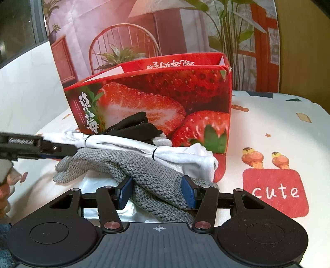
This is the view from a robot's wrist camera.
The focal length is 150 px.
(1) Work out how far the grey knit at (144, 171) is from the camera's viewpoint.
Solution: Approximately 13.0 centimeters.
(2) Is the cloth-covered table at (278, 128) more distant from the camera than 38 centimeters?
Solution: No.
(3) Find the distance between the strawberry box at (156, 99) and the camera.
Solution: Approximately 20.2 centimeters.
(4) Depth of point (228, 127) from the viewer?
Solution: Approximately 18.9 centimeters.
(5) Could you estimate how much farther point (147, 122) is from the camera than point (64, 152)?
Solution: Approximately 4.1 centimeters.
